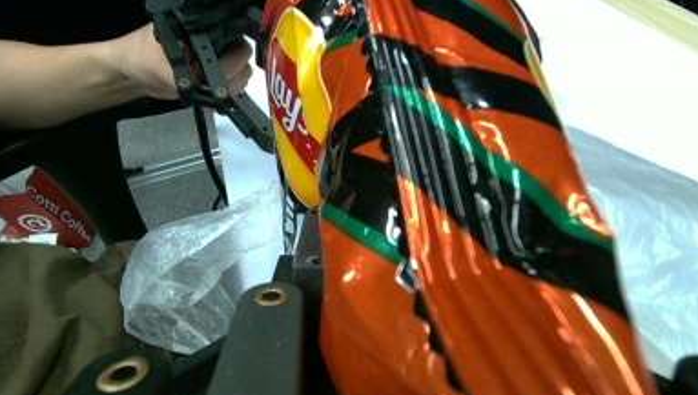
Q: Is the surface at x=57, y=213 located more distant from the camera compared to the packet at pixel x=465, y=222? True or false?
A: True.
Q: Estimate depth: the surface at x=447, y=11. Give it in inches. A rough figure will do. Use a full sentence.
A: From the viewpoint of this photo, the surface at x=447, y=11 is 3 in away.
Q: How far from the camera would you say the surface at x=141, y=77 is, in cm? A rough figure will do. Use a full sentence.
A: The distance between the lens and the surface at x=141, y=77 is 31 cm.
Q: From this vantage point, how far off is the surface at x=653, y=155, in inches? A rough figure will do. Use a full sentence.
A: Looking through the camera, the surface at x=653, y=155 is about 13 in away.
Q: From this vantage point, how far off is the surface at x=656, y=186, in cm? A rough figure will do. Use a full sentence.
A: The surface at x=656, y=186 has a depth from the camera of 31 cm.
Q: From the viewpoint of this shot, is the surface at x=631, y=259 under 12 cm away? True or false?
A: False.
